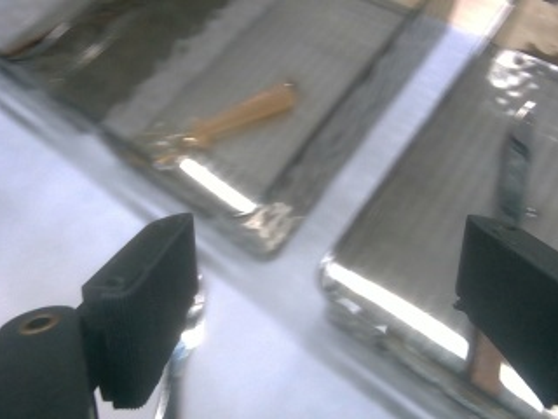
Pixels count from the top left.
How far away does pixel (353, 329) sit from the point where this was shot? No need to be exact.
22 cm
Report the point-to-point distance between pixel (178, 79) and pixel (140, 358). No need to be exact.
29 cm
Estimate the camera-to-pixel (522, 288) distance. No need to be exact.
7 cm
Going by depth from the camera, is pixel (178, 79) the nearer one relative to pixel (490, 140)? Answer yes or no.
no
